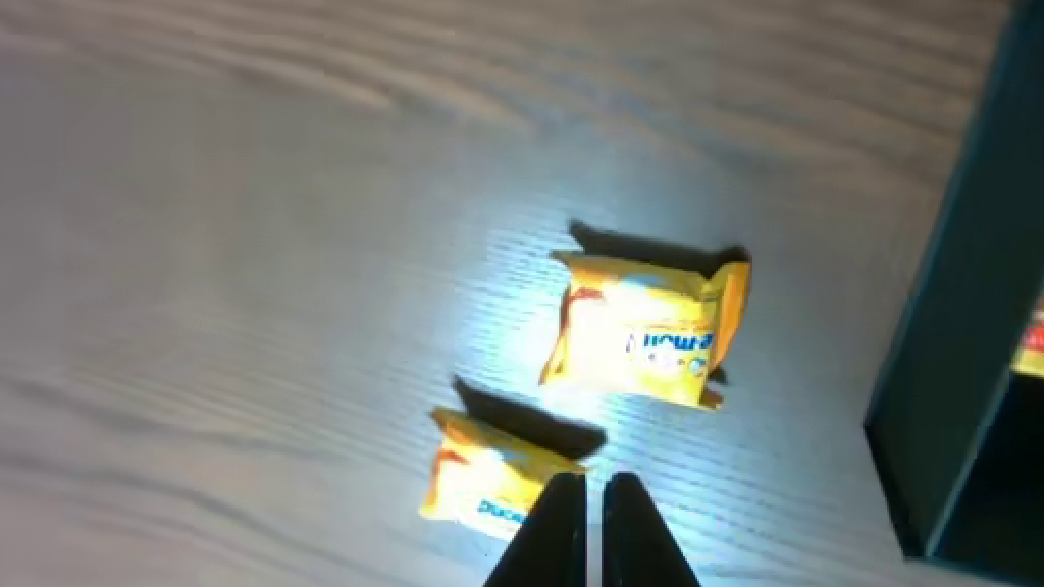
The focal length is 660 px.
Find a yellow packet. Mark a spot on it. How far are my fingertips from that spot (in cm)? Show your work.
Where the fingertips would meet: at (583, 506), depth ≈ 9.5 cm
Yellow packet: at (651, 314), depth ≈ 25.8 cm
Ahead = object depth − fingertip depth = 25.8 − 9.5 = 16.3 cm
Right of the fingertips ≈ 2.5 cm
Down from the fingertips ≈ -1.7 cm
Straight-line distance = √(ahead² + right² + down²) = √(16.3² + 2.5² + (-1.7)²) = 16.6 cm
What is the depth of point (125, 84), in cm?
30.6
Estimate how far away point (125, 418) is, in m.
0.37
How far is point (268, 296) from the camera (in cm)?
32.3
